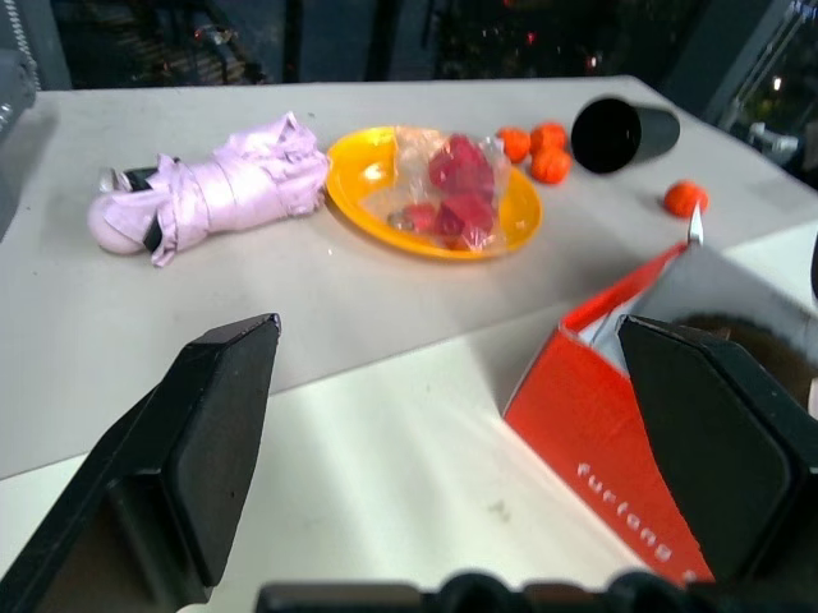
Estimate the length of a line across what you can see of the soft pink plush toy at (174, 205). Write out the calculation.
True size ≈ 16.5 cm
Edges: (93, 235), (323, 153)
Apparent size = √((323 − 93)² + (235 − 153)²) = 244 px
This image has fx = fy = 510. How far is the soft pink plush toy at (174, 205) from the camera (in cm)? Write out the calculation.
Distance = focal length × true size / apparent size = 510 × 16.5 / 244 = 34.5 cm
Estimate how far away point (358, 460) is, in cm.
26.1
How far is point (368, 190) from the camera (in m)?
0.434
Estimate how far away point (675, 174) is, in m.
0.599
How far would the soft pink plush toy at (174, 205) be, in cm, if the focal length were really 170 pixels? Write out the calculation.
Distance = focal length × true size / apparent size = 170 × 16.5 / 244 = 11.5 cm
